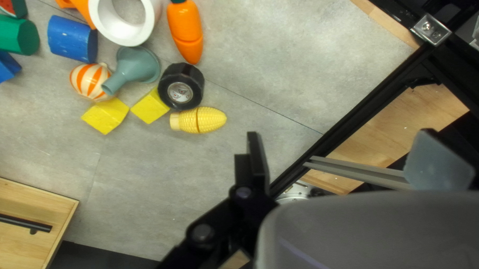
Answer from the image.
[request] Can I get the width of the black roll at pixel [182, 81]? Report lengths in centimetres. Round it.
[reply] Something like 5 centimetres.
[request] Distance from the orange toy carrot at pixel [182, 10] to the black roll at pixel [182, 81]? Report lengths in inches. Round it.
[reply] It comes to 3 inches.
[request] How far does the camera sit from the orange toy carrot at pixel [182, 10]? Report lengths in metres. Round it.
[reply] The camera is 0.27 metres from the orange toy carrot at pixel [182, 10].
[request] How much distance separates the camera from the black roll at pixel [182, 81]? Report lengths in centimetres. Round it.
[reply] The depth is 32 centimetres.
